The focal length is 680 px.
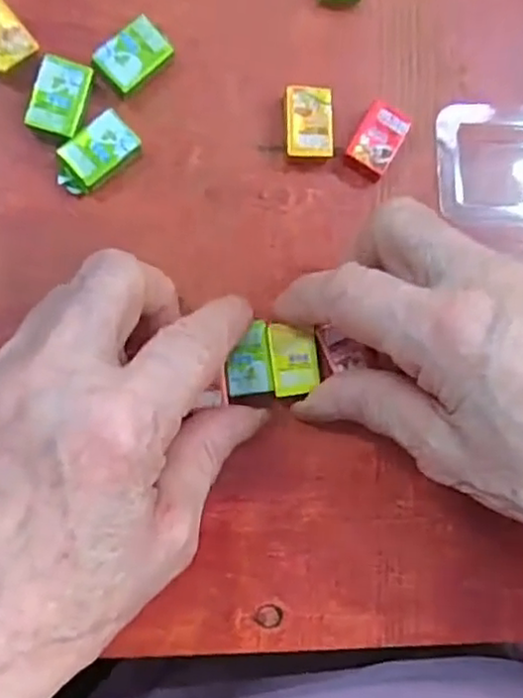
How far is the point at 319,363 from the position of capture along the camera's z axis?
24.2cm

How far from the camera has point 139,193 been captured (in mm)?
249

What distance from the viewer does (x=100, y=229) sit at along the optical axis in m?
0.246

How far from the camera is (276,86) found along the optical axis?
0.257 metres

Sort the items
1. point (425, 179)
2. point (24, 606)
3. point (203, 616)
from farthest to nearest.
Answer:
point (425, 179), point (203, 616), point (24, 606)

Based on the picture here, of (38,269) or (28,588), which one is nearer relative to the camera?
(28,588)

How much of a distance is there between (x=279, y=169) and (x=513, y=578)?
178mm

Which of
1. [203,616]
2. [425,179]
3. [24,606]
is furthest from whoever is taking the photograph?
[425,179]

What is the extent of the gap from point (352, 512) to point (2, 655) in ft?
0.416

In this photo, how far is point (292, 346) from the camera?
24.2cm

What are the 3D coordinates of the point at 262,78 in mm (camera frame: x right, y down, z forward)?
(1, -99, 257)

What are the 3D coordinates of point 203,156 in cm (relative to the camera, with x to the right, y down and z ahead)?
(-2.1, -7.0, 25.3)

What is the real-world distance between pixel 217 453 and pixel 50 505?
65mm

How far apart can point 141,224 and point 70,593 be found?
0.435 feet

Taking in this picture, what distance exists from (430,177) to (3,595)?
0.201 meters

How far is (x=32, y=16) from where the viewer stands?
0.243m

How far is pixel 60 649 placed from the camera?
170mm

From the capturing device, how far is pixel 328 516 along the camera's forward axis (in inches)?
9.63

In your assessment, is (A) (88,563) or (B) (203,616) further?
(B) (203,616)

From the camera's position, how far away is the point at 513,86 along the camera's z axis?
270mm

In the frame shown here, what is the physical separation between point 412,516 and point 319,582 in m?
0.042

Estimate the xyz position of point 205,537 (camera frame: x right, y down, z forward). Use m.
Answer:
(-0.019, 0.066, 0.236)
